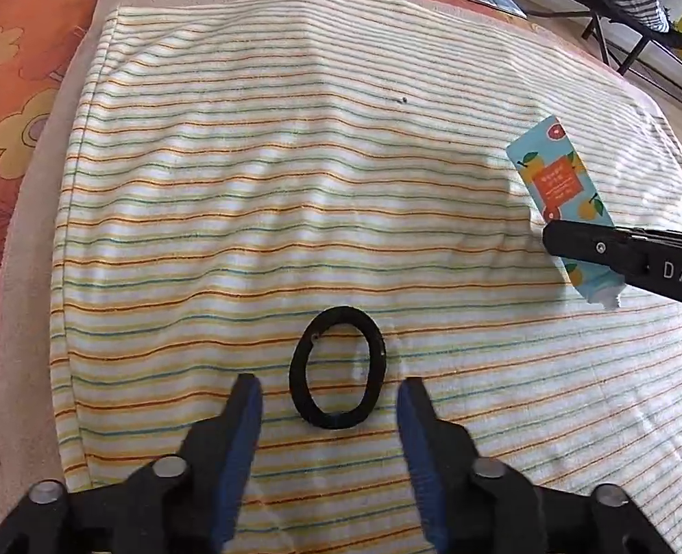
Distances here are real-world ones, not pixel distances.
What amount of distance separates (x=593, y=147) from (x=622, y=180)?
34mm

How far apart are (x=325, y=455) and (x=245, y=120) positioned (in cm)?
15.2

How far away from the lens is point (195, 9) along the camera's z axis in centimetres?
23.0

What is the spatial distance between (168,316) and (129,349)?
0.061 ft

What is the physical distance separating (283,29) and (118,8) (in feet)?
0.384

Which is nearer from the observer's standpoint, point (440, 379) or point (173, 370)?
point (173, 370)

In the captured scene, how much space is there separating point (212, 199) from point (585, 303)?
19.1 centimetres

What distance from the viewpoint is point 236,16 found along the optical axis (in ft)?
0.755

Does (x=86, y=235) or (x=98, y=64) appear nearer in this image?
(x=86, y=235)

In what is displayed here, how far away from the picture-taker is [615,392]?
17.8cm

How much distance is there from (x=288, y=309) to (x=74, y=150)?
12.3 cm

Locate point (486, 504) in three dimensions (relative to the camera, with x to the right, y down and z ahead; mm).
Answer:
(28, 42, 68)

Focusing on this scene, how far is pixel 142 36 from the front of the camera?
207mm

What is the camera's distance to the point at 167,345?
0.134m

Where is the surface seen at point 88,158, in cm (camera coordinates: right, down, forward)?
(-11.3, -5.4, 16.0)

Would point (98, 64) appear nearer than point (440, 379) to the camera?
No

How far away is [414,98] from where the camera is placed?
9.12 inches

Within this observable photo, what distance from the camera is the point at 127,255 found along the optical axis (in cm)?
14.5

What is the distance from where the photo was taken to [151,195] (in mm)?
160

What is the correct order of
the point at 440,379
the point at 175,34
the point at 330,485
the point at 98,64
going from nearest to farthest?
the point at 330,485, the point at 440,379, the point at 98,64, the point at 175,34

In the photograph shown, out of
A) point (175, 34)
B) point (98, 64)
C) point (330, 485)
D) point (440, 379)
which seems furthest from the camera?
point (175, 34)

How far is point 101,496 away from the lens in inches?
2.68

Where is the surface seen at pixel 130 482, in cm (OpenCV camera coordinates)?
(-4.0, 3.9, 6.7)
